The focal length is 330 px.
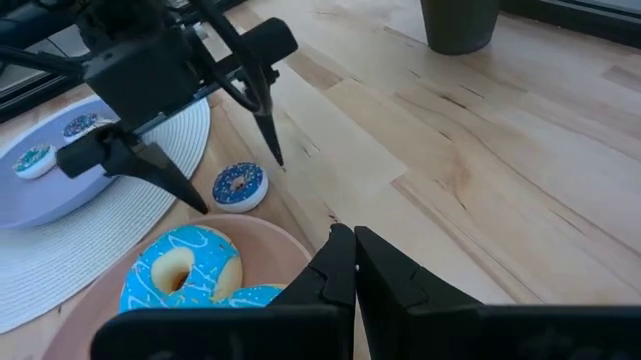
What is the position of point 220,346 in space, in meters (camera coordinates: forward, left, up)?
(0.036, 0.011, -0.019)

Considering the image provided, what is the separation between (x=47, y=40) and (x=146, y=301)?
907mm

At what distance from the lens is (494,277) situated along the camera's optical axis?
19.0cm

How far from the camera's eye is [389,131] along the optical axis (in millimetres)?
289

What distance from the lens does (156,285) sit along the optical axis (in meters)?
0.209

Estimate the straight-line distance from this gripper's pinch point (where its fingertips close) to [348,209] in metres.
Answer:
0.139

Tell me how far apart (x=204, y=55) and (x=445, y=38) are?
231 millimetres

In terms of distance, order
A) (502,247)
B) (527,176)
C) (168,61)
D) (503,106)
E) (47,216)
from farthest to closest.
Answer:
(47,216) > (503,106) > (527,176) > (502,247) > (168,61)

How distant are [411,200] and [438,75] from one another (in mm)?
154

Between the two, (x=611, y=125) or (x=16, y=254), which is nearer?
(x=611, y=125)

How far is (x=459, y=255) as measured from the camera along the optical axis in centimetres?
20.4

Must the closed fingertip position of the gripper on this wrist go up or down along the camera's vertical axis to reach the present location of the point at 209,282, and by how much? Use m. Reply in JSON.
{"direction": "down", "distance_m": 0.042}

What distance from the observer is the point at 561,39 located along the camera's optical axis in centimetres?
30.8

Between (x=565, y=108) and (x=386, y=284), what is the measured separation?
0.270 m

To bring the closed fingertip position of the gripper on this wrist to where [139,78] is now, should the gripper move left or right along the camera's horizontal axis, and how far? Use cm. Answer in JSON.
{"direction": "left", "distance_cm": 10.9}

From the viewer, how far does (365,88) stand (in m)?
0.338

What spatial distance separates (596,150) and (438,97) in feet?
0.413

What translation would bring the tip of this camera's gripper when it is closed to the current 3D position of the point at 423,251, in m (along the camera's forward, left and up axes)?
(0.102, -0.055, -0.027)

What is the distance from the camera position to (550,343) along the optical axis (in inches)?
1.43

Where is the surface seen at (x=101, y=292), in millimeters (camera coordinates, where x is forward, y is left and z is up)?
(234, 159, -80)

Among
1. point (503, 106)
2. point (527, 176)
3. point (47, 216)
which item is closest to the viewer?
point (527, 176)

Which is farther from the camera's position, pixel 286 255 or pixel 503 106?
pixel 503 106

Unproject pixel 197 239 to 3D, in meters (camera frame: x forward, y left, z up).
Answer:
(0.219, 0.083, -0.039)

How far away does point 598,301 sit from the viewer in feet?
0.555

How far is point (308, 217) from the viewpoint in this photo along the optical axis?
0.252 metres

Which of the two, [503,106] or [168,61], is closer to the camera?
[168,61]

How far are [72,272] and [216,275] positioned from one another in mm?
169
